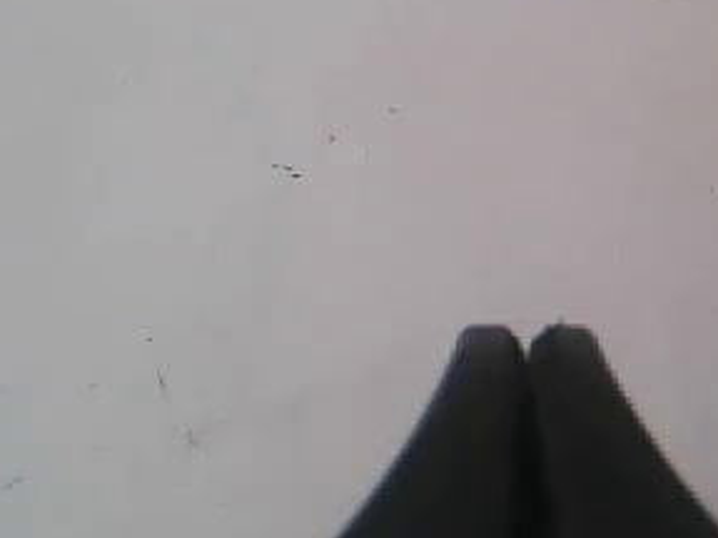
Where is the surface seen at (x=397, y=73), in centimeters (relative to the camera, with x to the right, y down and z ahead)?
(1.1, -5.6, 35.1)

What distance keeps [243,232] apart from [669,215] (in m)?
0.108

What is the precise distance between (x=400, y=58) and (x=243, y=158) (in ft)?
0.189

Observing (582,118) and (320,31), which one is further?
(320,31)

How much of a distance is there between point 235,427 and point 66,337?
48 mm

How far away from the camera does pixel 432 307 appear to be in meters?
0.295

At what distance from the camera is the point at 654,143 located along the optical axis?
1.070ft

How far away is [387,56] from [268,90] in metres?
0.036

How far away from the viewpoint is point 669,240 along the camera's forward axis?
0.304 m

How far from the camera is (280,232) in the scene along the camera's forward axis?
31.4 cm

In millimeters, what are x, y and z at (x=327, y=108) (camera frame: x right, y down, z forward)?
(-9, -45, 343)

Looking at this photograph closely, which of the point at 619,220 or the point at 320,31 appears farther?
the point at 320,31

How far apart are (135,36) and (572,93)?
0.130 metres

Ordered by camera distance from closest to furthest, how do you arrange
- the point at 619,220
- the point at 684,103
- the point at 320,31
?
1. the point at 619,220
2. the point at 684,103
3. the point at 320,31

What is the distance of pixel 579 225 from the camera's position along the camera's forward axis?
0.309 meters

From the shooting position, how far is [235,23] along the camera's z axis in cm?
37.0

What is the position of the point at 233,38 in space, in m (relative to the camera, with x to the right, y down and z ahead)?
(-0.038, -0.068, 0.365)

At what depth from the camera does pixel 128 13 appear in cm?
37.6

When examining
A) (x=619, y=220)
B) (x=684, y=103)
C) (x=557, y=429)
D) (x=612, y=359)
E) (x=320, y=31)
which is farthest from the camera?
(x=320, y=31)

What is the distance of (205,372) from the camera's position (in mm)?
288

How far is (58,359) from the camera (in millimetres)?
293

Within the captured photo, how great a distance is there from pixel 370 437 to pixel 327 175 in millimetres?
80
